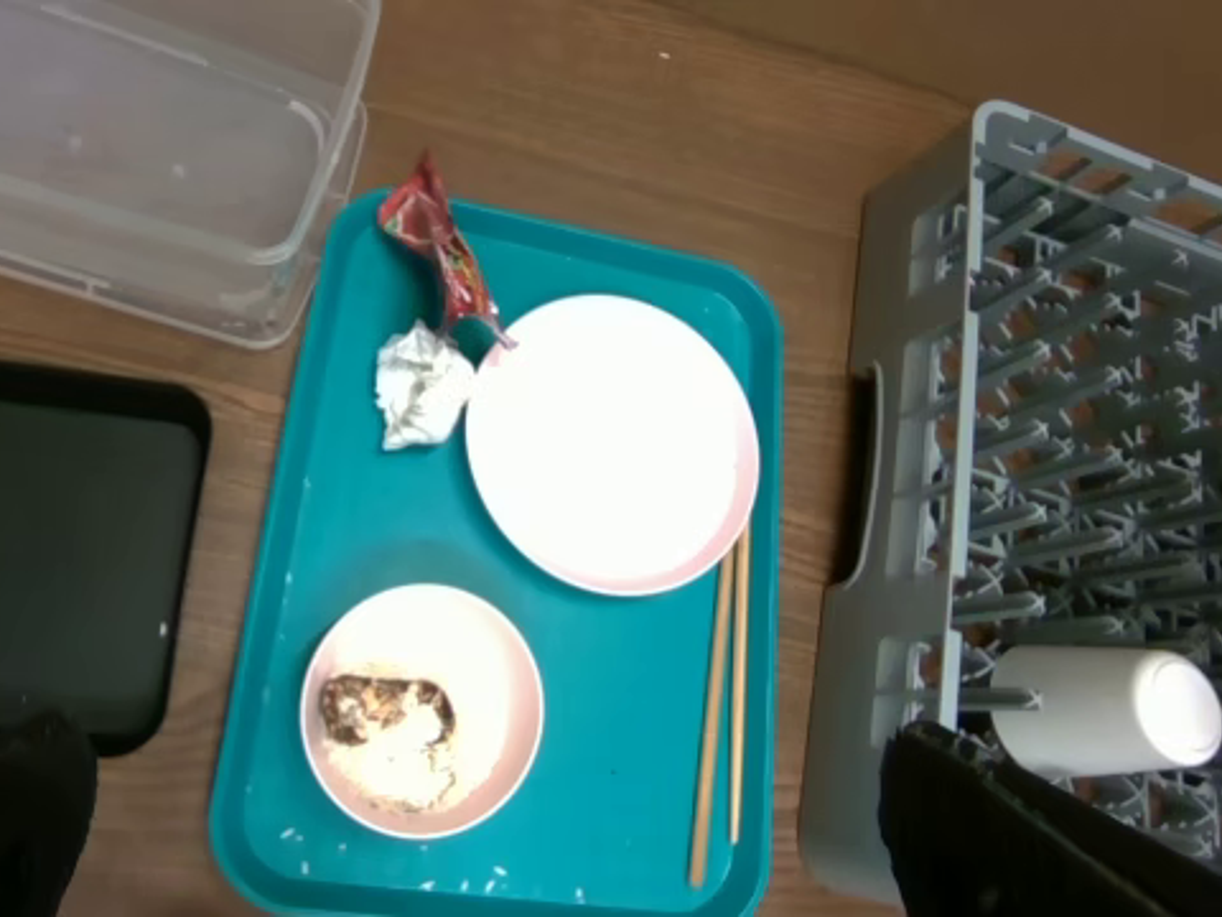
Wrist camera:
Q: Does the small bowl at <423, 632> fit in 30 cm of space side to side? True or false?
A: true
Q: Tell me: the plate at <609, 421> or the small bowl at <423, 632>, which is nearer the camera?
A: the small bowl
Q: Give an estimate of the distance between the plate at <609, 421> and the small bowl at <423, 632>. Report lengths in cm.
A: 17.6 cm
